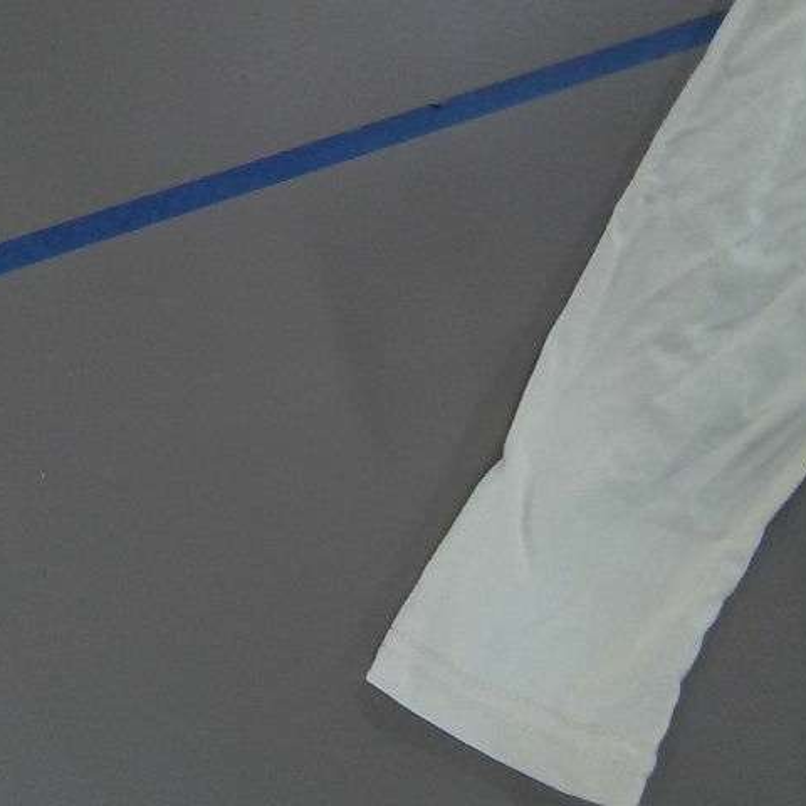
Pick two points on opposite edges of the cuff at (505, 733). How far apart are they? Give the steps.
Physical span ≈ 1.8 cm
Endpoints: (494, 756), (522, 699)
Span in pixels = sqrt((522 - 494)^2 + (756 - 699)^2) = 64 px
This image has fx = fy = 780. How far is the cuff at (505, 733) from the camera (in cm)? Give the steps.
Distance from the camera = focal length * physical span / span in pixels = 780 * 1.8 / 64 = 21.9 cm
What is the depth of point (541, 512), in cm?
22.2
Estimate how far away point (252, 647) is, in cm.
21.4
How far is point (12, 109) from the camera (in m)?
0.21
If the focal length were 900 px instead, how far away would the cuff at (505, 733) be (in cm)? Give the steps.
Distance from the camera = focal length * physical span / span in pixels = 900 * 1.8 / 64 = 25.3 cm
